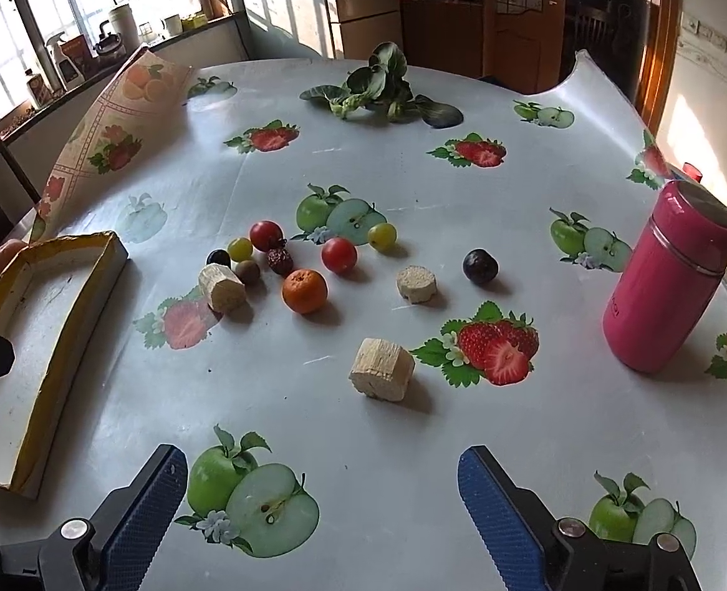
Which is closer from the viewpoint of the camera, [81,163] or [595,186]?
[595,186]

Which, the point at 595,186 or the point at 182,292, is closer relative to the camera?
the point at 182,292

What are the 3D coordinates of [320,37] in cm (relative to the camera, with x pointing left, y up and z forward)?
(14.8, 111.4, 136.8)

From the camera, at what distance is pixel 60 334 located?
25.9 cm

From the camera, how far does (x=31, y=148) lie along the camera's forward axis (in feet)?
2.962

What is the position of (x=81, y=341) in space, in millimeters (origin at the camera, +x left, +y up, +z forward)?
(263, -35, 288)

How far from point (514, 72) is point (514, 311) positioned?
7.448 ft

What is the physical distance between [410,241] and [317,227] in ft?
0.296

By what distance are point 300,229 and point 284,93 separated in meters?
0.281

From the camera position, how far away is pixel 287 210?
38.4 cm

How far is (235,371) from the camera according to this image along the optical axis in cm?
27.2

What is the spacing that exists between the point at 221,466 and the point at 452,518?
0.148 m

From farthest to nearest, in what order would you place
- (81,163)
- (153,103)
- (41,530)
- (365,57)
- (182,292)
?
(365,57), (153,103), (81,163), (182,292), (41,530)

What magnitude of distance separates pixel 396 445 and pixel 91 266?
0.394 meters

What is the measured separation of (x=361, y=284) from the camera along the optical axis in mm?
320

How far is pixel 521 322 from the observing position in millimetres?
276

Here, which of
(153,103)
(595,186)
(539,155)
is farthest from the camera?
(153,103)

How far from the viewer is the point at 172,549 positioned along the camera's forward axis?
175mm

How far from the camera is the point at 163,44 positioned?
1.198 m

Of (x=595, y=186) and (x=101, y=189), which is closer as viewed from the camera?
(x=595, y=186)

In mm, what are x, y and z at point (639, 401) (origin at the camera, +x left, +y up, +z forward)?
(-203, -67, 218)

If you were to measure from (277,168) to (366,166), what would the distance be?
0.333 feet

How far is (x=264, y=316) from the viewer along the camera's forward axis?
0.306 m
